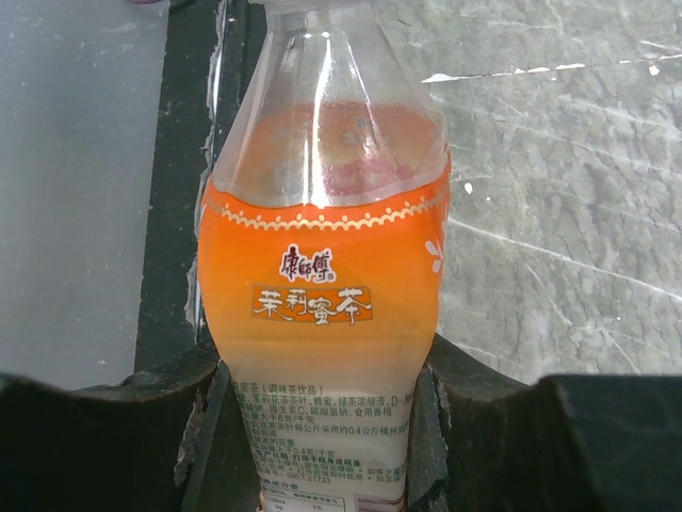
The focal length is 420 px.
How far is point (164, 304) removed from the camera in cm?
32.2

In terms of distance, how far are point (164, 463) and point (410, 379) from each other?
4.3 cm

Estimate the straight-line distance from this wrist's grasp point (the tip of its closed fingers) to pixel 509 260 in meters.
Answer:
0.17

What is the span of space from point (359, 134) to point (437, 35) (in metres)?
0.28

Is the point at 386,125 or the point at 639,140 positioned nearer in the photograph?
the point at 386,125

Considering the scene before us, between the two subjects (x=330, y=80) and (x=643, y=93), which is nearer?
(x=330, y=80)

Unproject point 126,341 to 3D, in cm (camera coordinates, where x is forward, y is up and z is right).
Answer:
(32.5, -6.9, -17.4)

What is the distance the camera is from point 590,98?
28.1 cm

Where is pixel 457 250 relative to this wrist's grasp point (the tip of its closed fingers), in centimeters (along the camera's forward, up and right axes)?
(13.5, 2.1, 7.9)

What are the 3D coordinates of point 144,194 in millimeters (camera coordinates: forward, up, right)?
(345, 49, -170)

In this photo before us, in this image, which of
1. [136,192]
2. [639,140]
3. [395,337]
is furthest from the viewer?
[136,192]

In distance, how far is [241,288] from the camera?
82 millimetres

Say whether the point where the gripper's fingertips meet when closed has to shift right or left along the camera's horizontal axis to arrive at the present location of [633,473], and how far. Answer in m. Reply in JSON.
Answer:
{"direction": "right", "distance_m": 0.025}

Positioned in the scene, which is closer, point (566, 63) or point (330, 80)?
point (330, 80)

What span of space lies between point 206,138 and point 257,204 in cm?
28.8

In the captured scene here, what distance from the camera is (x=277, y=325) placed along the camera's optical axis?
0.08 m

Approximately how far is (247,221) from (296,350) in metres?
0.03

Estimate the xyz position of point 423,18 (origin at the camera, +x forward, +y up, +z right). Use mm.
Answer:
(319, 180, 57)

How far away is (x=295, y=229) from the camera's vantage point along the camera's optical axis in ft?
0.26

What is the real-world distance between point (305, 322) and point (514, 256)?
0.748 ft

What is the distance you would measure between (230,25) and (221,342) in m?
0.35

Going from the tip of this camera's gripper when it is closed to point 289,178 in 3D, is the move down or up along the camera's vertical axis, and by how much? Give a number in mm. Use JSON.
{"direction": "up", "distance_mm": 33}

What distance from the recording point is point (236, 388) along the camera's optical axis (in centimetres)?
7.0

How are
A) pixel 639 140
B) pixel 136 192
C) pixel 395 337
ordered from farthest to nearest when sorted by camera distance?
pixel 136 192 > pixel 639 140 > pixel 395 337

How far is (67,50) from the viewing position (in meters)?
0.39

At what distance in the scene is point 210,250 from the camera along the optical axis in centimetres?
8.7

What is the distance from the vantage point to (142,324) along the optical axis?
1.062ft
